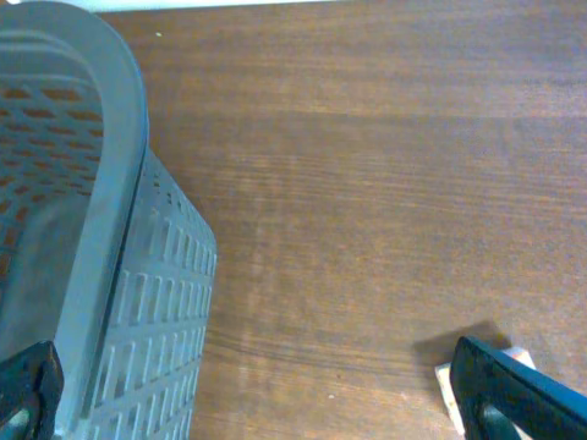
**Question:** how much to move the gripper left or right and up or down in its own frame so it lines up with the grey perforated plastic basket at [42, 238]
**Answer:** Left: 24.6 cm, down: 14.2 cm.

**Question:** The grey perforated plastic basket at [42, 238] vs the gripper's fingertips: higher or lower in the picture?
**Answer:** Higher.

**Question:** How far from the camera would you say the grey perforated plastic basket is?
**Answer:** 44.5 cm.

